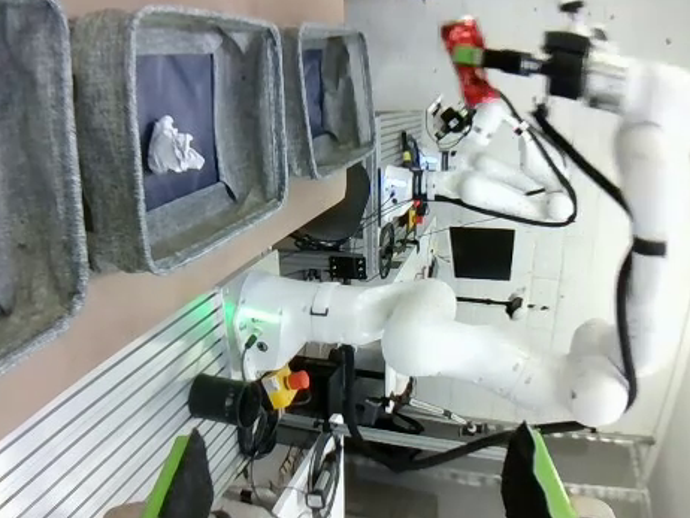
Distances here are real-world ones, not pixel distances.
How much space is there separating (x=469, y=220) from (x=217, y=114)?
2.52 m

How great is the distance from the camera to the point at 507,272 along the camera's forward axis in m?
3.03

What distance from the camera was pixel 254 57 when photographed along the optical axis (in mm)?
608

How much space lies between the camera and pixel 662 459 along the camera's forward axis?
340.6 centimetres

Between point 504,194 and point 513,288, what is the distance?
5.972 ft

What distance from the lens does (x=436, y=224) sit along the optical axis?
9.885ft

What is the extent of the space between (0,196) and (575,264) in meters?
3.60

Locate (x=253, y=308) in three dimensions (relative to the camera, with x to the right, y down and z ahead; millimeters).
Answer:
(-170, 90, 989)

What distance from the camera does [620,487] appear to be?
3430 millimetres

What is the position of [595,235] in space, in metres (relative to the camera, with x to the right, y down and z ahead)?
(1.661, -0.180, 3.345)

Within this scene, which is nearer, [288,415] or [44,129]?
[44,129]

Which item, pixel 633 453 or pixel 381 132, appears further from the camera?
pixel 633 453

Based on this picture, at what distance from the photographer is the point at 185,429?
2.845ft

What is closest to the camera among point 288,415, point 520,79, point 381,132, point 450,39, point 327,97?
point 450,39

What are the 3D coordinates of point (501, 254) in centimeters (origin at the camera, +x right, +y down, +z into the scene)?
(87.7, -3.3, 296.5)

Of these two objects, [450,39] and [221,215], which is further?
[450,39]

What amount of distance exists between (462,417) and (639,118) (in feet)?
12.26

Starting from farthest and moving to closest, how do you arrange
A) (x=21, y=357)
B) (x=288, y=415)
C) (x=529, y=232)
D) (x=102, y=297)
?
(x=529, y=232) → (x=288, y=415) → (x=102, y=297) → (x=21, y=357)

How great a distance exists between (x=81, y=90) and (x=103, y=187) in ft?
0.26

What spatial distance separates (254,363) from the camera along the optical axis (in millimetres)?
1039

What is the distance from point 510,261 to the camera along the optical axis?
298.8cm

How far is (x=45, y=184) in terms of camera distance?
1.046 feet

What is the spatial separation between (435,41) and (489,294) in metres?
1.72
